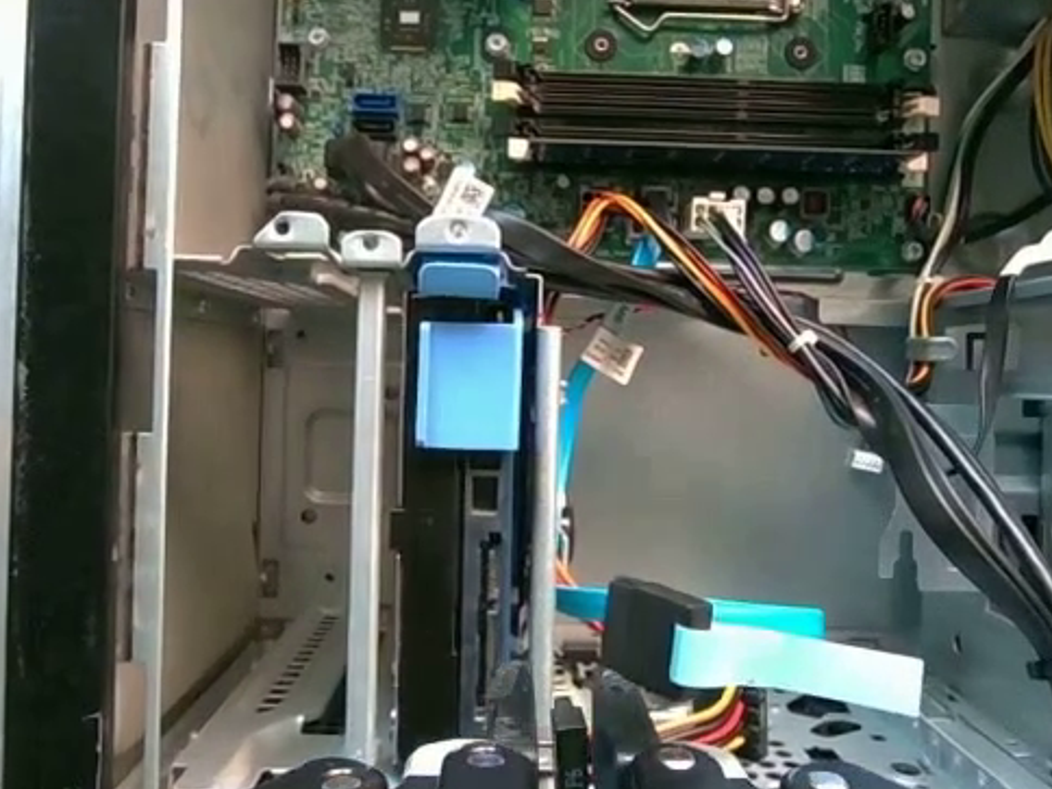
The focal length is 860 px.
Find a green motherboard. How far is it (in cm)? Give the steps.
Pixel: (394, 14)
Edges: (279, 35), (931, 52)
Size in the image = sqrt((931 - 279)**2 + (52 - 35)**2) = 652 px
Physical size ~ 24.3 cm
Distance from the camera = focal length * physical size / size in the image = 860 * 24.3 / 652 = 32.1 cm
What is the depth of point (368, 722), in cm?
17.9
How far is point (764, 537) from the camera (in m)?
0.337
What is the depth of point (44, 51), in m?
0.158
